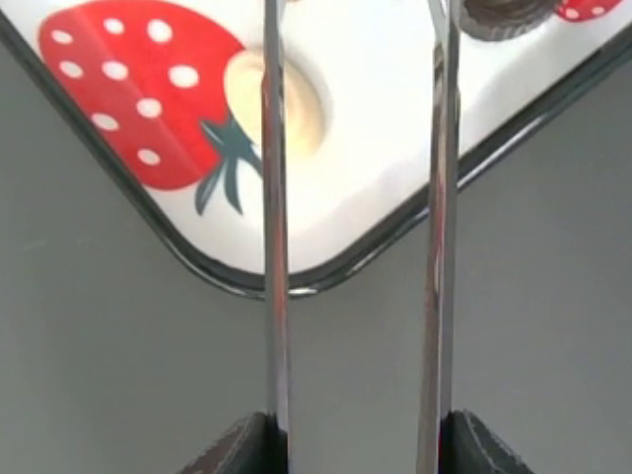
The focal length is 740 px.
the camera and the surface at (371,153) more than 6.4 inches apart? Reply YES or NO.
YES
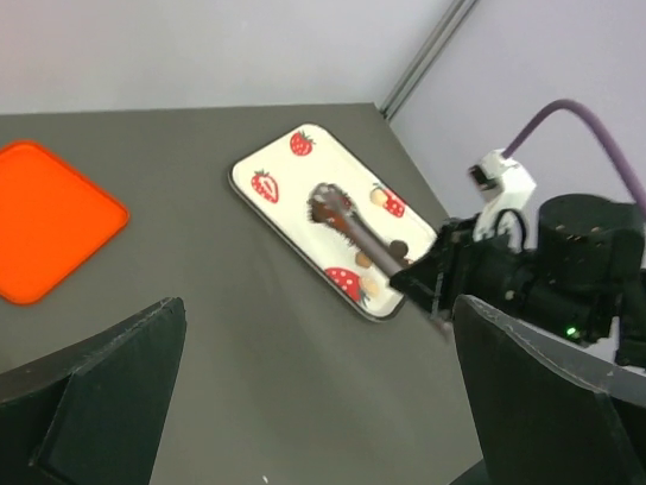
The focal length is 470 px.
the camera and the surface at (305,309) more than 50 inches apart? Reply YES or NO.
NO
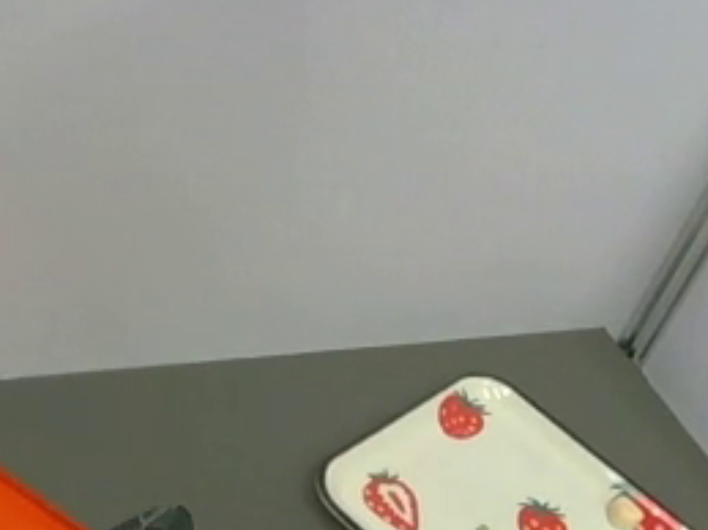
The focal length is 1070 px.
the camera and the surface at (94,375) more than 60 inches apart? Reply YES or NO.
NO
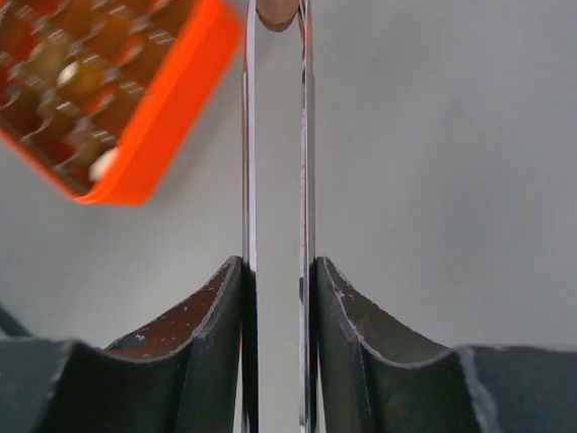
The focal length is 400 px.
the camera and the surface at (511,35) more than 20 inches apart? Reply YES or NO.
NO
